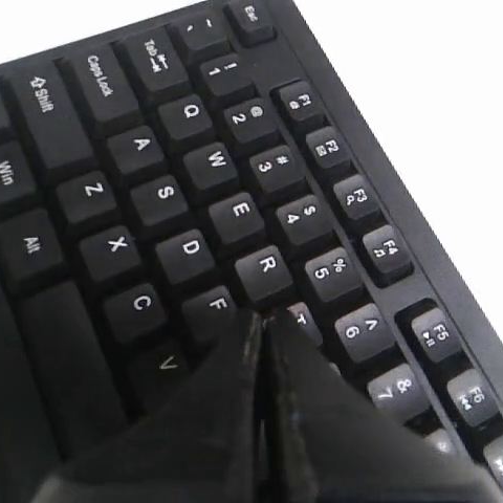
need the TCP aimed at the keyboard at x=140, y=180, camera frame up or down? up
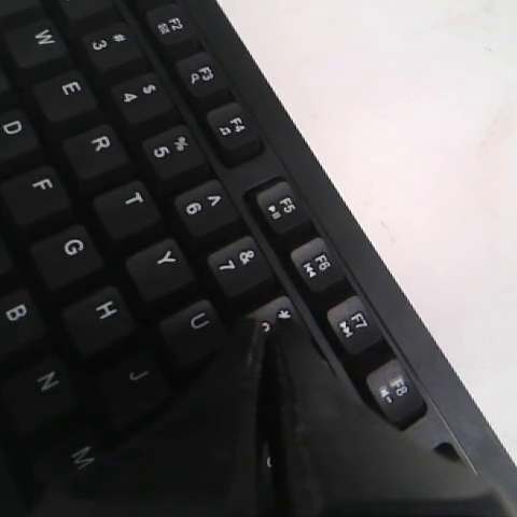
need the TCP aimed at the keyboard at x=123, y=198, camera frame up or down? up
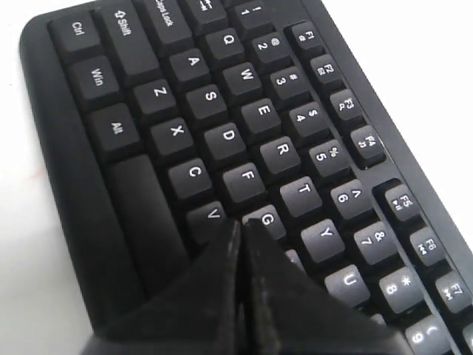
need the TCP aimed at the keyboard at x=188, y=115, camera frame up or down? up
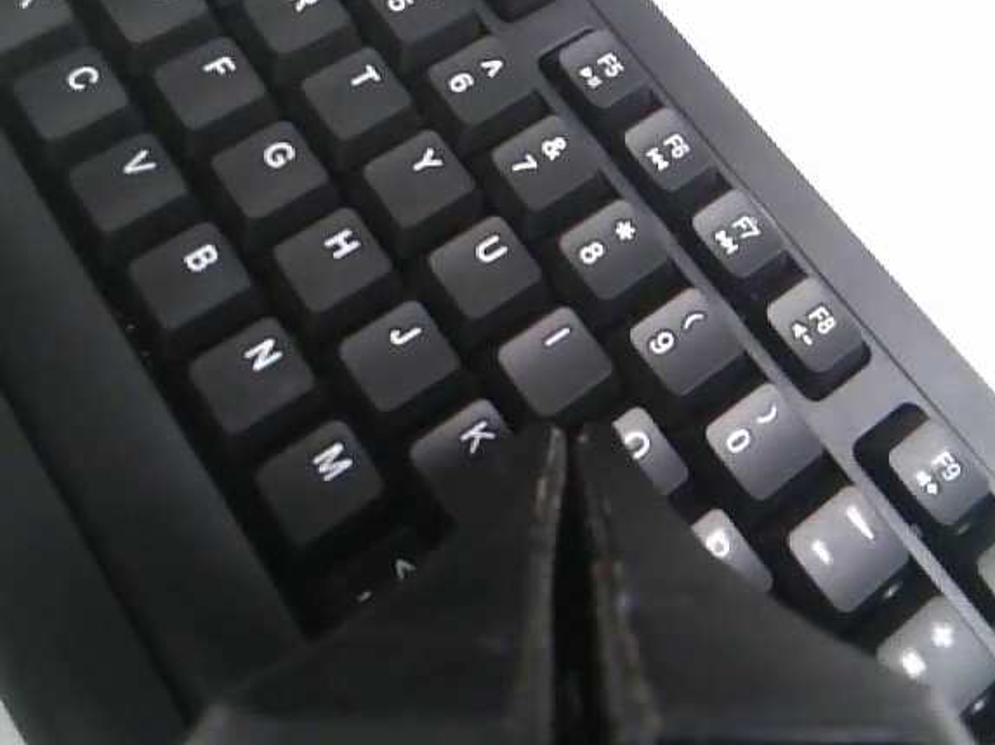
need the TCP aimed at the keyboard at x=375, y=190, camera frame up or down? up
